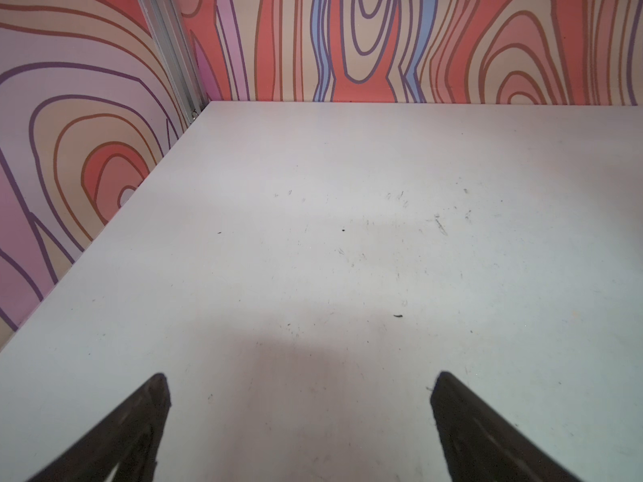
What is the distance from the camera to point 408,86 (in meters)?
0.389

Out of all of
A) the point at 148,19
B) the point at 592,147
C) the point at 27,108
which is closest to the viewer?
the point at 27,108

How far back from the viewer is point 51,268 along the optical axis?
0.258 m

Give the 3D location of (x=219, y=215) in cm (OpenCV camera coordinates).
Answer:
(-9.9, -2.3, 25.2)

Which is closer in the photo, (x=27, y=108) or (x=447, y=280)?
(x=447, y=280)

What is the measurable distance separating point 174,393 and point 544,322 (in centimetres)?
23.4

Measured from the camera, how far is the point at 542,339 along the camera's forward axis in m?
0.176

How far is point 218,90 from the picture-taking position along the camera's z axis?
427 mm

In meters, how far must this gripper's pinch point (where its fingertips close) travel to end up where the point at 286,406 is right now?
0.073

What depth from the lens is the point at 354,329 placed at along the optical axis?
18.2 centimetres

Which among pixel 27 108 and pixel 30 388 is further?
pixel 27 108

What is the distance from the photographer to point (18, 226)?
227mm

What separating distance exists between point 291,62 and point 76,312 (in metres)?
0.381

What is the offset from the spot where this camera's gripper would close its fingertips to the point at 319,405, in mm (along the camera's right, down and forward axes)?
(6, 38, 60)

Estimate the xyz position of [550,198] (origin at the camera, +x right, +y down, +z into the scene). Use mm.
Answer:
(198, -35, 251)

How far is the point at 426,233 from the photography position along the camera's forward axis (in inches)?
9.06

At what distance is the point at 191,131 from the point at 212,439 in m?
0.341

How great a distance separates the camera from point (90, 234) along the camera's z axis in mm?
296

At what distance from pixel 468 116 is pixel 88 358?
436mm

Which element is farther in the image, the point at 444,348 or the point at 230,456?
the point at 444,348

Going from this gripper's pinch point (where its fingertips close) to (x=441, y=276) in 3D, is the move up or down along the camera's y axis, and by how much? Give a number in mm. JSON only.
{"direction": "up", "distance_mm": 26}

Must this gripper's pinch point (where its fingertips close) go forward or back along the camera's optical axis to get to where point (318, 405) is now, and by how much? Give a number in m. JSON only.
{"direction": "forward", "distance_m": 0.060}

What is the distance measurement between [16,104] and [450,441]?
1.233 feet

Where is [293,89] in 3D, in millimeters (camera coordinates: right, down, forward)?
(-44, -220, 411)

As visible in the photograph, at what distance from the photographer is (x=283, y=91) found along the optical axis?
0.415m

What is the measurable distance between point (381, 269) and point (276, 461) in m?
0.131

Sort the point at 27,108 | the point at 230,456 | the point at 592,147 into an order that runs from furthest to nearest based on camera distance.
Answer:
the point at 592,147
the point at 27,108
the point at 230,456
